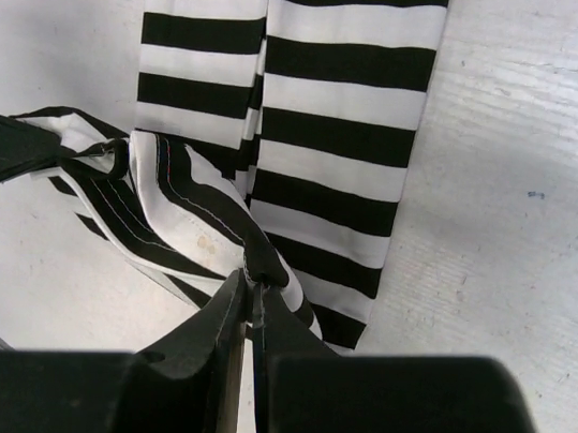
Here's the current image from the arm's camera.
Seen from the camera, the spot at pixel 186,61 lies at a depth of 28 centimetres.
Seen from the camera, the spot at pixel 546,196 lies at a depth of 20 centimetres.
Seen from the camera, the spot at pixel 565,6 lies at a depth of 19 centimetres.
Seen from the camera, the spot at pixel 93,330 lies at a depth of 38 centimetres.
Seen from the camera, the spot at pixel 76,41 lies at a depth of 33 centimetres.
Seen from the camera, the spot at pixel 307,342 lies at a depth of 8 centimetres.
